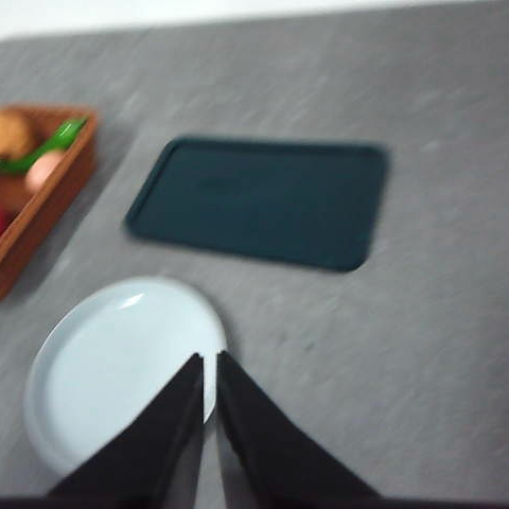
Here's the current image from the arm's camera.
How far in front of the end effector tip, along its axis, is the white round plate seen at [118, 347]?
around 28.4 cm
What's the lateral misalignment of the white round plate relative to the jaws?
left 8.5 cm
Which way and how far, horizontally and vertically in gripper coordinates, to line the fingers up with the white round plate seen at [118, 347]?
left 8.5 cm, down 17.4 cm
